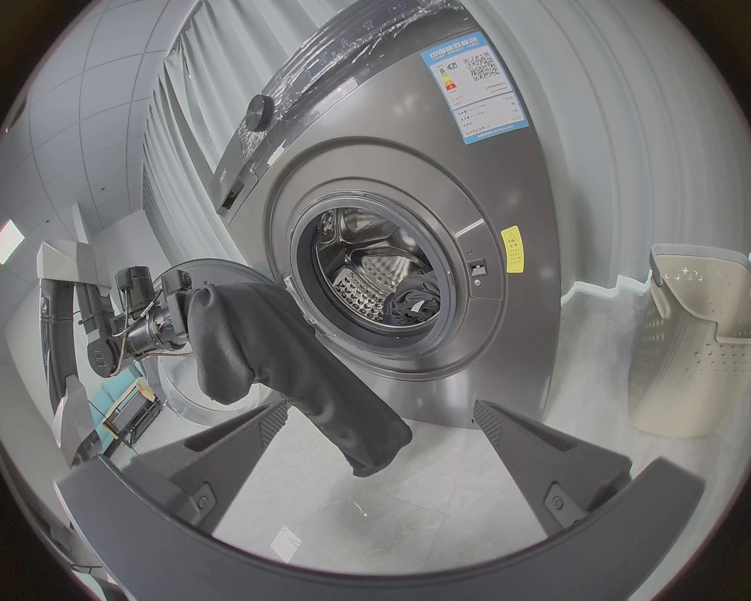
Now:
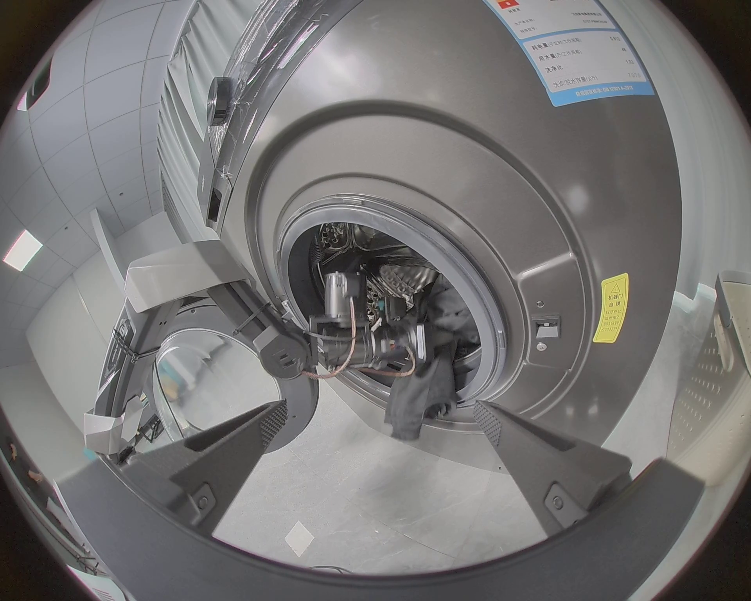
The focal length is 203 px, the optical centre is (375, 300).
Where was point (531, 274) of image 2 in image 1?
[462, 233]
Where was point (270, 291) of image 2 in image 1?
[273, 269]
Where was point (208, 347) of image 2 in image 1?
hidden
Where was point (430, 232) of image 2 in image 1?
[403, 212]
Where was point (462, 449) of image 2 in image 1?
[438, 405]
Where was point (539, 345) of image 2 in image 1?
[475, 282]
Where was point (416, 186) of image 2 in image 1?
[396, 186]
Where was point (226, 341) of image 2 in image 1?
hidden
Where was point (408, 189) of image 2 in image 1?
[391, 187]
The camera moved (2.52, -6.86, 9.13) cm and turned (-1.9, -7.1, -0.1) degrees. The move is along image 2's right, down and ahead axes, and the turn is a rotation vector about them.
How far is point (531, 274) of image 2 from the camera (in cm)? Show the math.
Match in image 1: (462, 233)
Lens distortion: too large to triangulate
Depth ≈ 11.4 cm
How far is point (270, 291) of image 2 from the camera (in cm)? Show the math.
Match in image 1: (273, 269)
Lens distortion: too large to triangulate
Depth ≈ 36.9 cm
